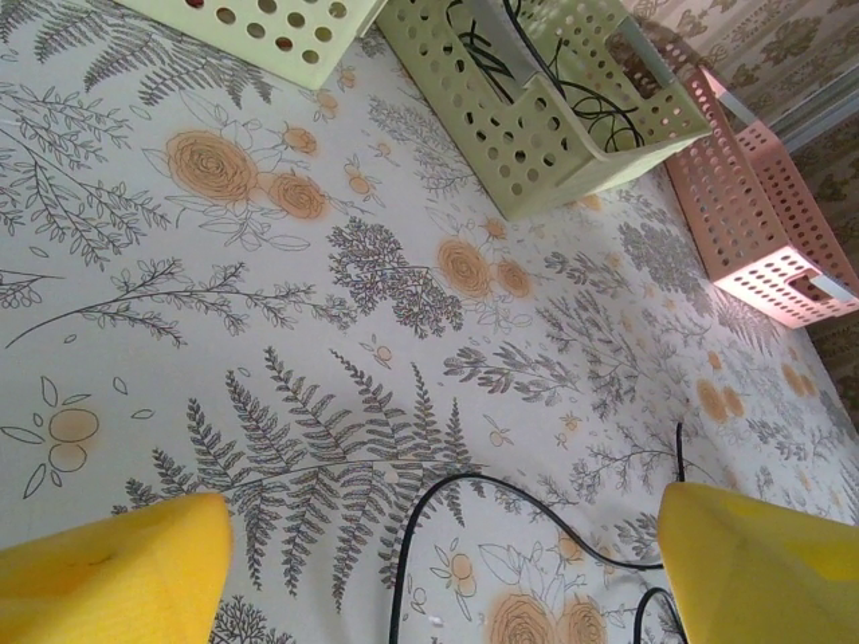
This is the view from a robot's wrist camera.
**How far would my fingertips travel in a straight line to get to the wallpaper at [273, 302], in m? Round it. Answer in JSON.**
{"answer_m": 0.16}

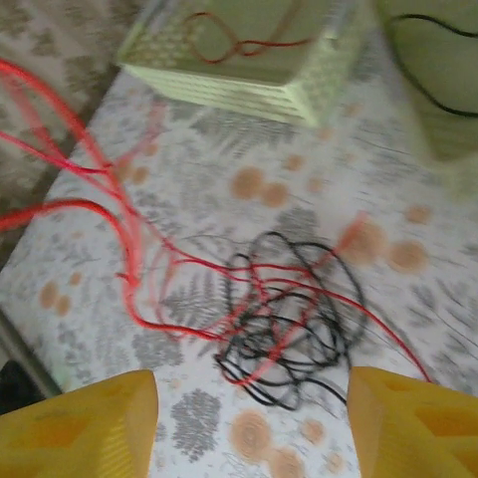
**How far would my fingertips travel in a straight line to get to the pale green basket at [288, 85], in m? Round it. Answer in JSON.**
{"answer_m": 0.30}

